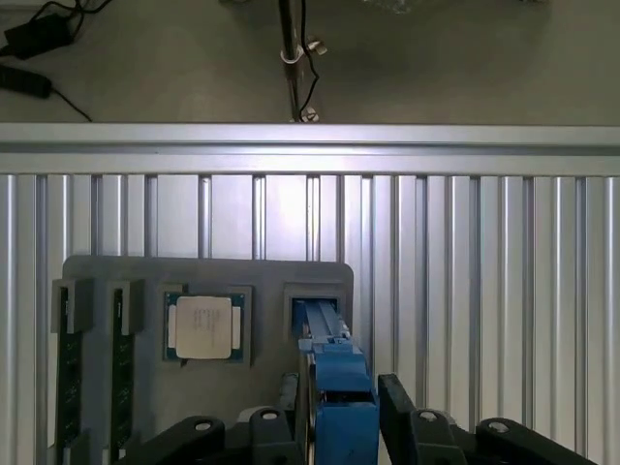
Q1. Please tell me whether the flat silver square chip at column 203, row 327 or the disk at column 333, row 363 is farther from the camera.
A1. flat silver square chip

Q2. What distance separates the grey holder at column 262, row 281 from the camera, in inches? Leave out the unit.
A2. 10.5

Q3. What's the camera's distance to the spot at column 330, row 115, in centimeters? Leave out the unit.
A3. 110.7

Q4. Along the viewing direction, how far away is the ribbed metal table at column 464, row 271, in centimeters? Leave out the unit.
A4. 27.9

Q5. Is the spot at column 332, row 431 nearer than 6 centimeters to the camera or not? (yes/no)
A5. No

